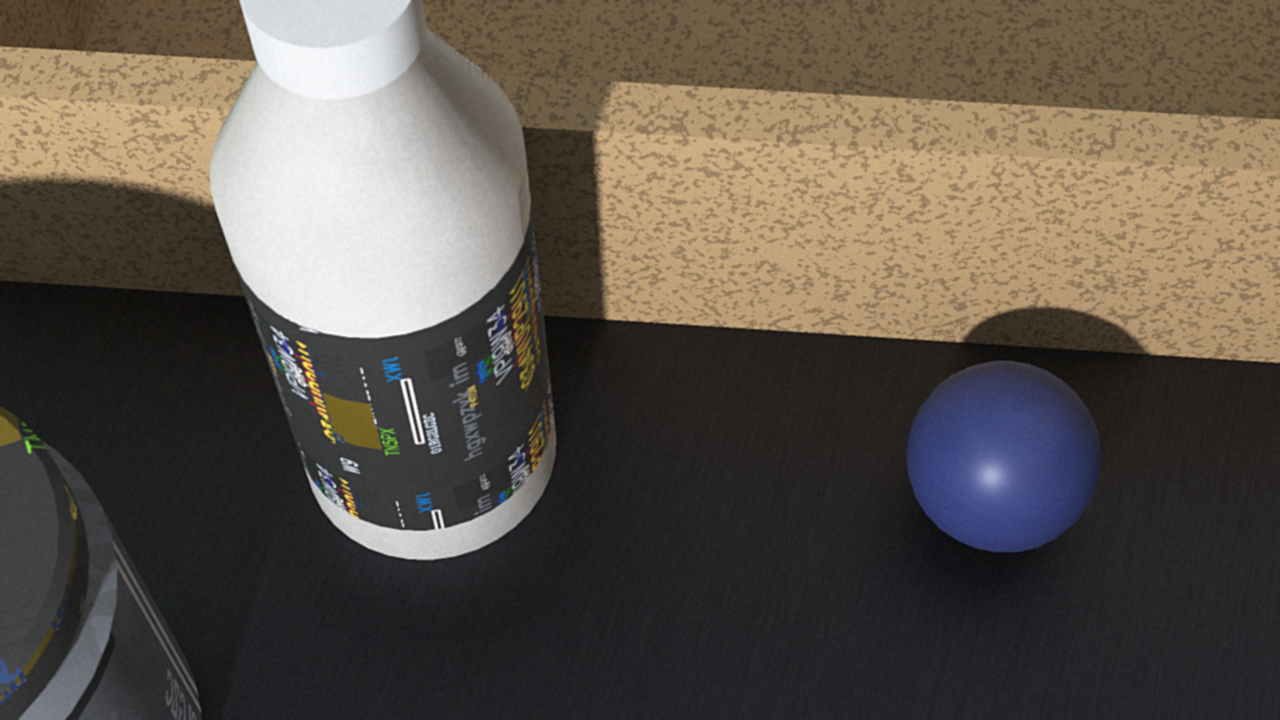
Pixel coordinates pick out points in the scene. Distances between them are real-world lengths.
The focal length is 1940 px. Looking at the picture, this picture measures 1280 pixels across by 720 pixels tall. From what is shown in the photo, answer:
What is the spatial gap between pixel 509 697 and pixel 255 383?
0.10 m

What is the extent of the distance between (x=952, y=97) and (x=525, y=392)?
6.47 inches

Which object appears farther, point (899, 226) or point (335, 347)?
point (899, 226)

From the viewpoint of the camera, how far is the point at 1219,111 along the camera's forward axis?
507mm

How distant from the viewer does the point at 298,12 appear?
0.32m

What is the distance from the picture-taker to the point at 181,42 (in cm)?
52.5

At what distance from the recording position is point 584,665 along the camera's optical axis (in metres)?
0.43

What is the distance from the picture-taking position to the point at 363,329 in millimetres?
362

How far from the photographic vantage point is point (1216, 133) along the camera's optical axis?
41.3 centimetres

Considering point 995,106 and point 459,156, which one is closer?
point 459,156

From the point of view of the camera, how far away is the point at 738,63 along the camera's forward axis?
518 mm

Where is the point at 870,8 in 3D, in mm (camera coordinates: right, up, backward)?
(63, 96, -527)

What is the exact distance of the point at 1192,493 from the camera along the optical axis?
453mm

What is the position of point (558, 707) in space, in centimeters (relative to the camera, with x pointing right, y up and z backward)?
(-1.8, -7.7, -42.7)

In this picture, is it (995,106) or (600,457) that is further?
(600,457)

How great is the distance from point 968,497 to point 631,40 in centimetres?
17.3

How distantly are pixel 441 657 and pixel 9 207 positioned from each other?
15.0cm
